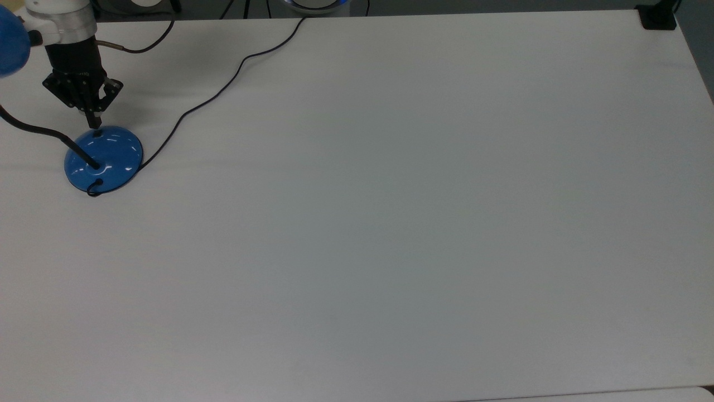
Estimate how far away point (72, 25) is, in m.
0.731
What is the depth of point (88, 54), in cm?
78.0
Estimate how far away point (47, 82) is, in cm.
82.6
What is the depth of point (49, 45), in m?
0.758
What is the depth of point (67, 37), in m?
0.737
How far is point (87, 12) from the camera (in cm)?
74.1
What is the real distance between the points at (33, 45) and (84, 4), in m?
0.094
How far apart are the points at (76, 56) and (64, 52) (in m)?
0.016
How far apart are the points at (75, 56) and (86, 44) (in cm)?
2.4
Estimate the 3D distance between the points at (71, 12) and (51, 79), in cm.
16.3
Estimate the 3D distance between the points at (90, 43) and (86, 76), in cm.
5.7
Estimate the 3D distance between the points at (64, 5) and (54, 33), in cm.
4.5
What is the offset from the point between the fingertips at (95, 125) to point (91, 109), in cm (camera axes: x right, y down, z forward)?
1.5, -2.2, -4.1
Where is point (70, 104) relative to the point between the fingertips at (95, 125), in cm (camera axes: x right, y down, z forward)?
-1.9, -2.8, -4.6
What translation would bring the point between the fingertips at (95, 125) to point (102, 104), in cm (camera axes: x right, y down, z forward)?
3.7, -2.8, -4.8
